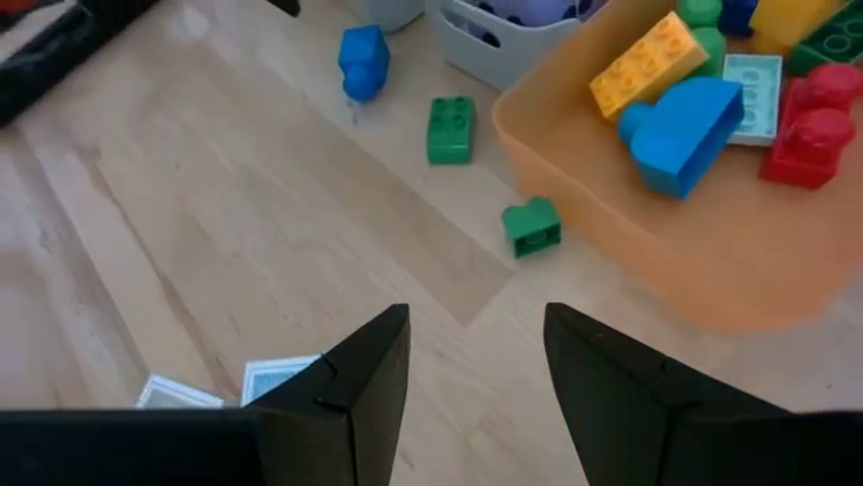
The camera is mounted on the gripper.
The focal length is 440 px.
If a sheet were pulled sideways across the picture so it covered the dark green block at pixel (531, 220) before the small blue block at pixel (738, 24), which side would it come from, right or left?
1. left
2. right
1.
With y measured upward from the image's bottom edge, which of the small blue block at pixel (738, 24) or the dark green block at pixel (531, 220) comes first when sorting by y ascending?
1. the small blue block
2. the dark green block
2.
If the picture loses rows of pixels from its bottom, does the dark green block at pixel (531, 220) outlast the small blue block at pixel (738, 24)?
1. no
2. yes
1.
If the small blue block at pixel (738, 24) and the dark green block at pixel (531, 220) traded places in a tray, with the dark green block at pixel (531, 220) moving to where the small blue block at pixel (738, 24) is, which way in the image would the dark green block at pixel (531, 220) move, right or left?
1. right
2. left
1.
